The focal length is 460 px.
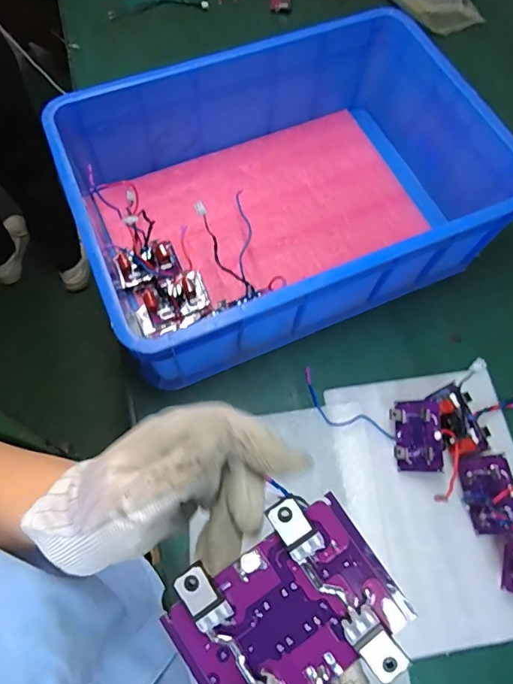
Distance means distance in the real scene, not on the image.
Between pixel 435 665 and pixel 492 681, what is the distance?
0.07m

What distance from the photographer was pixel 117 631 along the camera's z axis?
31.2 cm

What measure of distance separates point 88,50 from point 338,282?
2.826 feet

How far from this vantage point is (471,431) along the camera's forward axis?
649 millimetres

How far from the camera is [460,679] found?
0.60 m

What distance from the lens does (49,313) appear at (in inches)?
61.38

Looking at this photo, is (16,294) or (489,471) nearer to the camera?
(489,471)

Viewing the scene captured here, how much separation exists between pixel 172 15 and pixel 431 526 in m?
1.17

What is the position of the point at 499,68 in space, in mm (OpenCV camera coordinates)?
(607, -687, 1130)

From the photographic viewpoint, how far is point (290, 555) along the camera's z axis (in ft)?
0.72

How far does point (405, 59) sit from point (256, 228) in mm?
382

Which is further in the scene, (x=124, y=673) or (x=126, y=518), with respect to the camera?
(x=124, y=673)

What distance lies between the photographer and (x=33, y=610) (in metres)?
0.24

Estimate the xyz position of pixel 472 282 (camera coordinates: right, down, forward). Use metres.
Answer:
(0.368, -0.103, 0.796)

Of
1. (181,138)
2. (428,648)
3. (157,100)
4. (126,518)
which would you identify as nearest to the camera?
(126,518)

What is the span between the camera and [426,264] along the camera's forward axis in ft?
2.34

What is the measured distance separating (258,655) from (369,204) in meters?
0.75

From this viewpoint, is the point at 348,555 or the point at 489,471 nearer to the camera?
the point at 348,555

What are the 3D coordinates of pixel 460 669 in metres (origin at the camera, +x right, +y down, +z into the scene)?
(0.248, 0.397, 0.599)

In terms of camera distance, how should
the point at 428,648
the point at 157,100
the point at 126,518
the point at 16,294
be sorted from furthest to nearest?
1. the point at 16,294
2. the point at 157,100
3. the point at 428,648
4. the point at 126,518

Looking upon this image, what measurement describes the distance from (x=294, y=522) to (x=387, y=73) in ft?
2.82

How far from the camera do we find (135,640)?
31.9 cm

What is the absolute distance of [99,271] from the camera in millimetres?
545
